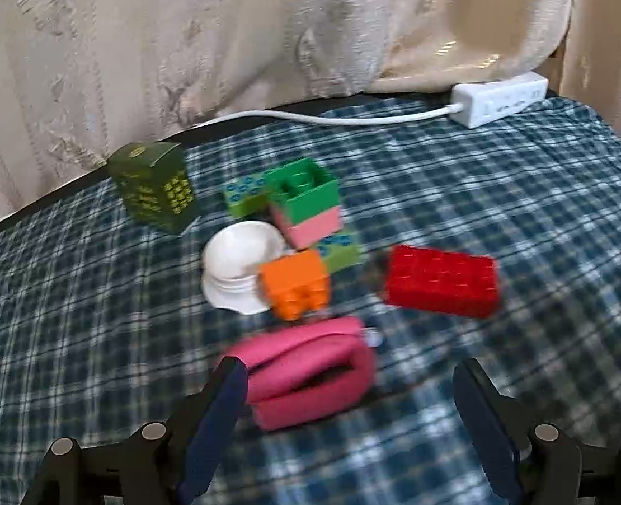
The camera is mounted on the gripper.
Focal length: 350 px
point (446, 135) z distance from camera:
318 mm.
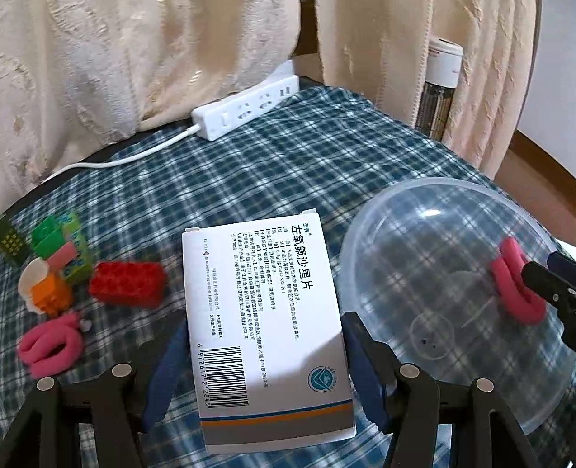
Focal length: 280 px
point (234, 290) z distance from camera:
108 mm.
